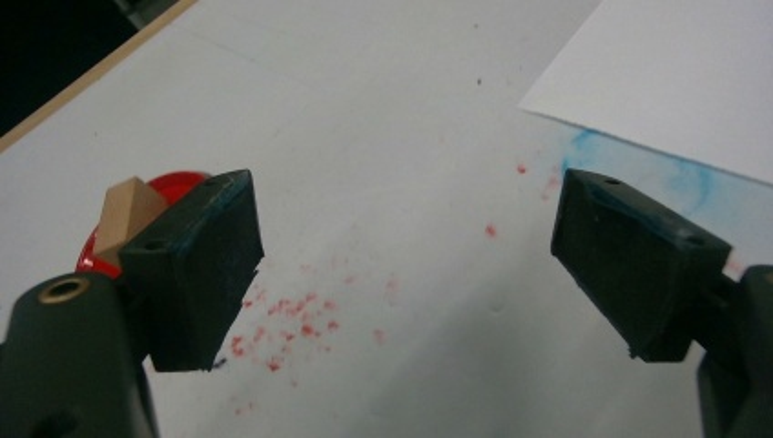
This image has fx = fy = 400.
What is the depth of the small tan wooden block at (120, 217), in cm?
15.7
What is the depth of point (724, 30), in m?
0.16
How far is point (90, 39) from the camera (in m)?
1.32
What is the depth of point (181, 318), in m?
0.07
